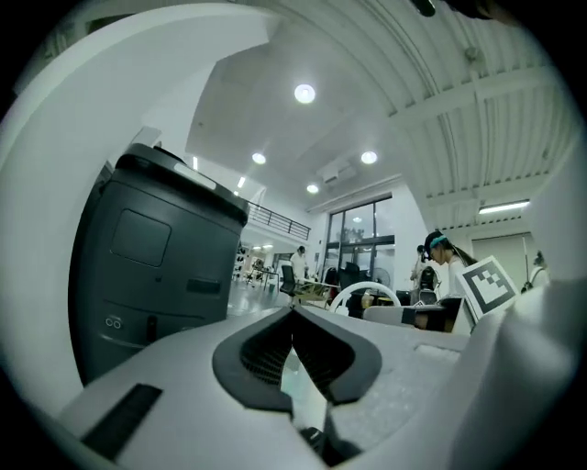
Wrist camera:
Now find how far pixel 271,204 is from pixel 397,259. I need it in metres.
5.425
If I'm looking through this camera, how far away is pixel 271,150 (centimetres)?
452.4
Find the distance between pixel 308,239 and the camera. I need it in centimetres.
711.3
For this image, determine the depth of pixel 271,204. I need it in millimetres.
6291
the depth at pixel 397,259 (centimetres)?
366.9
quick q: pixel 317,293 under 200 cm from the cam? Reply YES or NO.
NO
